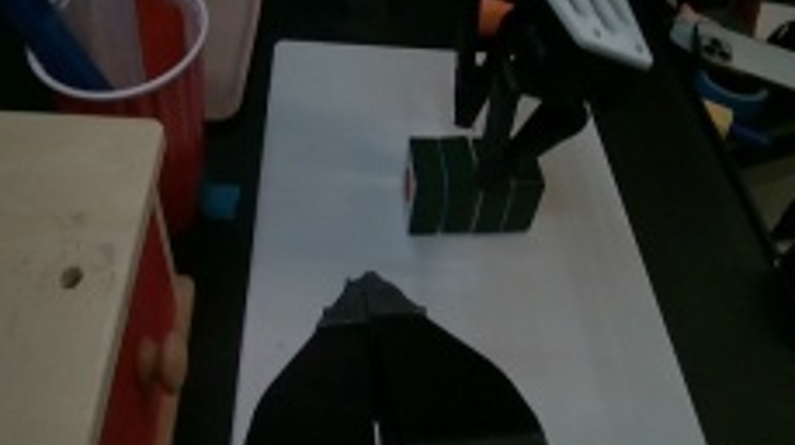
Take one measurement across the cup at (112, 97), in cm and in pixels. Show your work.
True span ~ 5.9 cm
Edges: (56, 96), (201, 100)
Apparent span = sqrt((201 - 56)**2 + (100 - 96)**2) = 145 px
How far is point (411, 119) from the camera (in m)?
0.34
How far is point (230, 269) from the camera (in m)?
0.27
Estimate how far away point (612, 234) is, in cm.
29.5
